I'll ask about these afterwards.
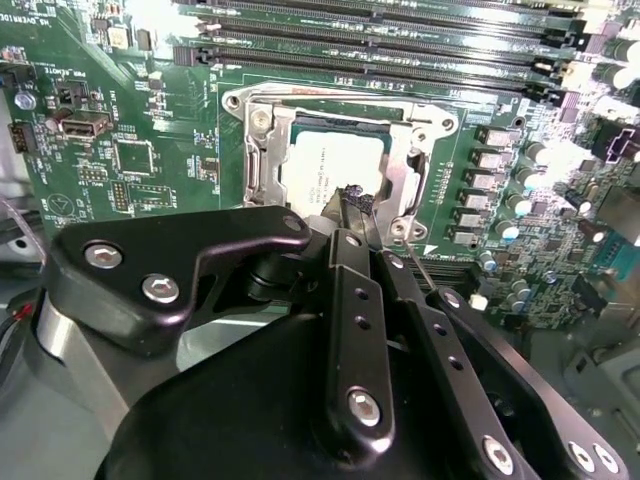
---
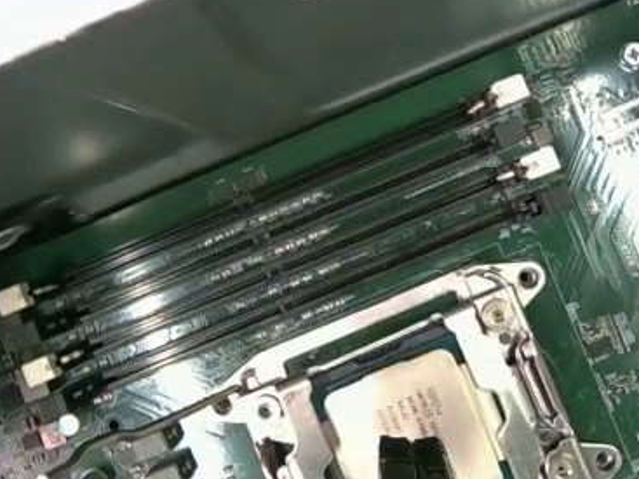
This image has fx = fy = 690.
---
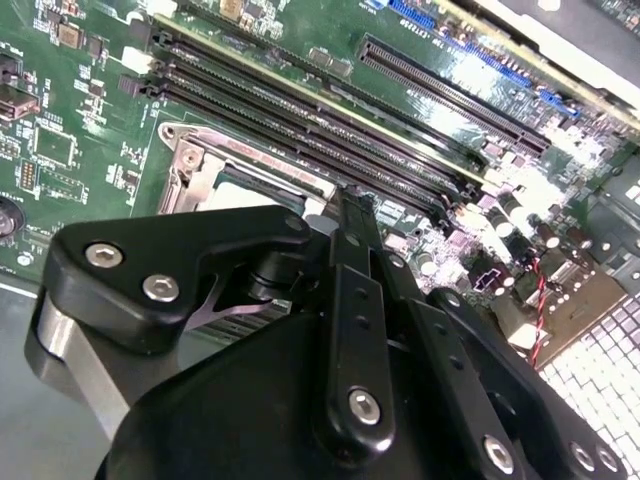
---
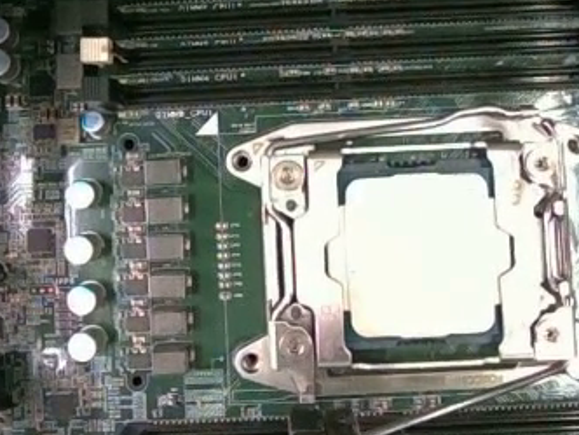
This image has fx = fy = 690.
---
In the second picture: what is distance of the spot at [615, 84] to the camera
About 18.8 cm.
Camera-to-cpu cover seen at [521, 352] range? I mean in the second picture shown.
18.8 cm from the camera.
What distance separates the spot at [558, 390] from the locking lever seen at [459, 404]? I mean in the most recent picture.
approx 2.8 cm
